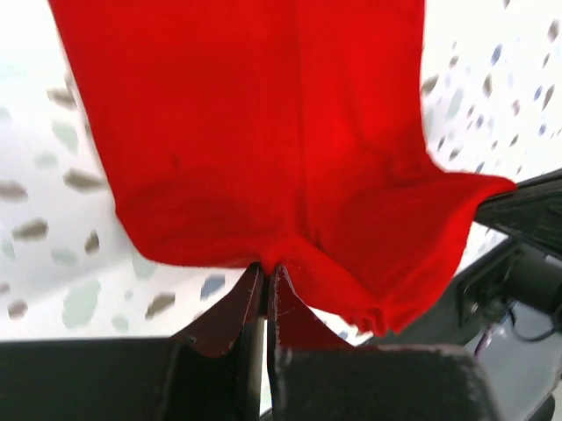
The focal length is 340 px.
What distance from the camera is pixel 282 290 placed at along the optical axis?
0.351ft

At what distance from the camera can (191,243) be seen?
0.591 ft

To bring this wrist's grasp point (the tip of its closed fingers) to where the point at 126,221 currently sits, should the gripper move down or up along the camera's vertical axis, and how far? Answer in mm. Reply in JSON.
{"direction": "up", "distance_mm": 20}

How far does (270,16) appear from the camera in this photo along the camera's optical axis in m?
0.175

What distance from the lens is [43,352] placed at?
0.033 m

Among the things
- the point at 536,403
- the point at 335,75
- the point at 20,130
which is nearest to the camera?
the point at 20,130

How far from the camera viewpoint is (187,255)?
0.179 meters

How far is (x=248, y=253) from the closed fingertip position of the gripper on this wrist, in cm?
4.0

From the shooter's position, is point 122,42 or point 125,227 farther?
point 125,227

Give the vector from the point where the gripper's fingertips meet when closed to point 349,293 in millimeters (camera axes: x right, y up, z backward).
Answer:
(45, -22, -52)

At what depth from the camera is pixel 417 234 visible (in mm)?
191

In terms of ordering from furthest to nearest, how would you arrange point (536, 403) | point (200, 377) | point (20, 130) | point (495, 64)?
1. point (536, 403)
2. point (495, 64)
3. point (20, 130)
4. point (200, 377)

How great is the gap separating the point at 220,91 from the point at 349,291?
13.2 cm

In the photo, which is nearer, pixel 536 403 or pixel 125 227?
pixel 125 227

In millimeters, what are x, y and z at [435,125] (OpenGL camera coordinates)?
(122, 72, -281)

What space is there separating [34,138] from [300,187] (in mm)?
137

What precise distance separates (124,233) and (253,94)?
99 mm

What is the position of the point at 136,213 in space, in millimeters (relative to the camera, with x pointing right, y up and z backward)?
(-75, 0, -170)

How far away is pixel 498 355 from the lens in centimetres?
51.2

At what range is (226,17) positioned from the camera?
0.164 metres

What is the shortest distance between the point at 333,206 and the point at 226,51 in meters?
0.115

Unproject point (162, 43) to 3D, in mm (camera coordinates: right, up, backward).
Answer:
(-57, 77, -154)

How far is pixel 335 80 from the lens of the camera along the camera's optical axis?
206 millimetres

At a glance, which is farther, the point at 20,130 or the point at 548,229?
the point at 548,229

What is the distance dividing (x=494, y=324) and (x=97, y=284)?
0.494 metres

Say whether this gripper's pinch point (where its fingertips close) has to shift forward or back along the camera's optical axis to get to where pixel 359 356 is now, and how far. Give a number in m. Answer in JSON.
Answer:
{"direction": "back", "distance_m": 0.116}

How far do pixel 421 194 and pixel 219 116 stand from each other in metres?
0.123
